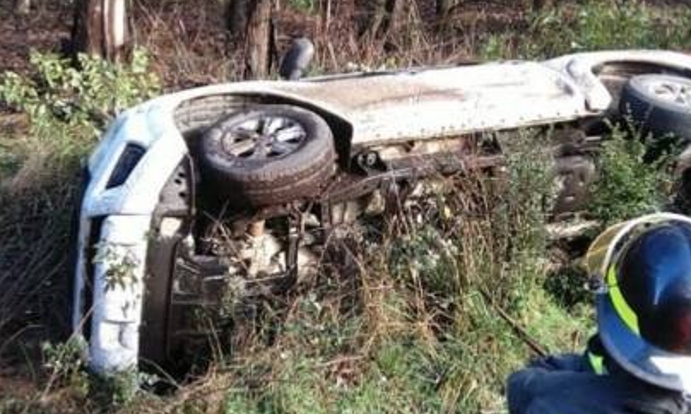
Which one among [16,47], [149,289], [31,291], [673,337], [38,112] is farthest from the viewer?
[16,47]

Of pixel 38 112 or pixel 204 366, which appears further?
pixel 38 112

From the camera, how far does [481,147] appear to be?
6.07 m

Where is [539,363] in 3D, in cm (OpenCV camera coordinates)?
(40, 32, 240)

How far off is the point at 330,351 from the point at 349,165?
3.01 feet

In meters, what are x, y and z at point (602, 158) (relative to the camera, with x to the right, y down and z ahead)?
(1.35, -0.26, 6.20)

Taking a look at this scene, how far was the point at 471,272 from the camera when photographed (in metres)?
5.62

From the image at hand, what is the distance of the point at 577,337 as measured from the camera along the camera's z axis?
19.2 ft

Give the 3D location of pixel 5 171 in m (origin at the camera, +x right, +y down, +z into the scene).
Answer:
(-1.92, -0.20, 6.86)

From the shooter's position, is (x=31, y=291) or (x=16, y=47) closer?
(x=31, y=291)

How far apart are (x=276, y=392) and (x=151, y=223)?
879 mm

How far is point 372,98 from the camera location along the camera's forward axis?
583 cm

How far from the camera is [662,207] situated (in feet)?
20.8

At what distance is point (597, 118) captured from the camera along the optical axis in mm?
6484

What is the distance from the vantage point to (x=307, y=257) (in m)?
5.57

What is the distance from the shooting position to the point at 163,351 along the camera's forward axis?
17.0ft

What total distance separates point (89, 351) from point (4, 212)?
1.72 metres

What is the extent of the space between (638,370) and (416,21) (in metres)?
9.43

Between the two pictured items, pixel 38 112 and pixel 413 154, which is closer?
pixel 413 154

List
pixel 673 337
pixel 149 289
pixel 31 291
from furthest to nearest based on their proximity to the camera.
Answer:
1. pixel 31 291
2. pixel 149 289
3. pixel 673 337

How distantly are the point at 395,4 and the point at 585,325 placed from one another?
18.2 feet

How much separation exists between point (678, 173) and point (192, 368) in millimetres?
2942

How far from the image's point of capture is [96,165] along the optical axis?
211 inches
